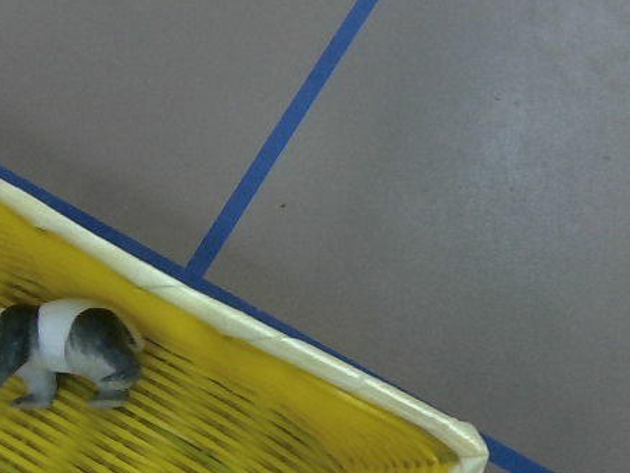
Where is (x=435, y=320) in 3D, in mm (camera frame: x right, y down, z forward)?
(60, 42, 324)

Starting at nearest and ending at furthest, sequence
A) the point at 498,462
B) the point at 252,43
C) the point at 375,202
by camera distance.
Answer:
the point at 498,462 → the point at 375,202 → the point at 252,43

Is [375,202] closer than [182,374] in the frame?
No

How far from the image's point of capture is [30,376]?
0.288 metres

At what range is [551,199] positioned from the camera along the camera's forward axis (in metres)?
0.340

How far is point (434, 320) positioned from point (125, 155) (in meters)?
0.179

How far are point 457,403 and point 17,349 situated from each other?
0.197 m

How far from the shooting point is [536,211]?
339mm

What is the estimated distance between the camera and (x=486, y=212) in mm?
339

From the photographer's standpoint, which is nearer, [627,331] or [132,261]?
[132,261]

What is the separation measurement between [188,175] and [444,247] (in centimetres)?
13.7

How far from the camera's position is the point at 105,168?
0.345m

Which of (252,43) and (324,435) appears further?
(252,43)

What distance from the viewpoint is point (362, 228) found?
33.7 cm

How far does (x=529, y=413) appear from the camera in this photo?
1.023ft

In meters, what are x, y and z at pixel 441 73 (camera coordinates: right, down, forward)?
(0.069, -0.089, 0.360)

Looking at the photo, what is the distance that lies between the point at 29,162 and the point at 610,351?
1.013ft

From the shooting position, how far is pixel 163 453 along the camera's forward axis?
298mm

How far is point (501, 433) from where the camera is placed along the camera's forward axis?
309mm

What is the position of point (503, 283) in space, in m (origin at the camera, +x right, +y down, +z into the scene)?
(0.095, 0.023, 0.329)

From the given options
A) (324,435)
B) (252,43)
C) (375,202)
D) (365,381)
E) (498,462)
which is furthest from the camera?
(252,43)

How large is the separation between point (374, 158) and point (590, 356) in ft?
0.484

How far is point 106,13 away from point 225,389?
216 millimetres
